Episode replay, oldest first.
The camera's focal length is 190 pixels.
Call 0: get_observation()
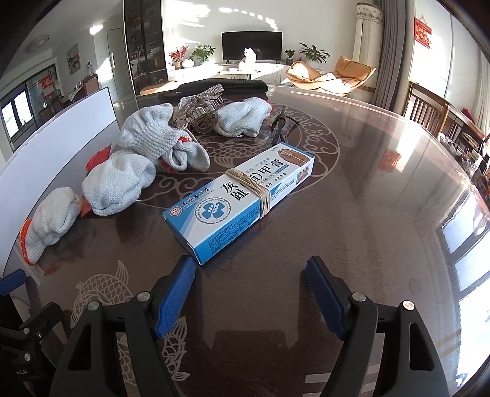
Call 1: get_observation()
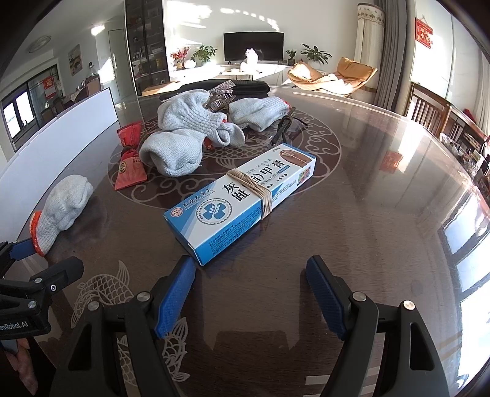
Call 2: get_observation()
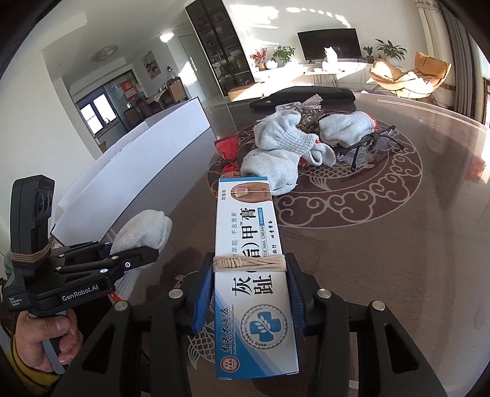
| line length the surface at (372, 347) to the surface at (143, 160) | 44.5 centimeters |
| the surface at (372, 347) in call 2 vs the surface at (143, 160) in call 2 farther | The surface at (143, 160) in call 2 |
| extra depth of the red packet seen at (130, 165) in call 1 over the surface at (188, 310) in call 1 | 7.6 centimeters |
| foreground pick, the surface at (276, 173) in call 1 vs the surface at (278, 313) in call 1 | The surface at (278, 313) in call 1 |
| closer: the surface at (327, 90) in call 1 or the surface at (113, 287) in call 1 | The surface at (113, 287) in call 1 |
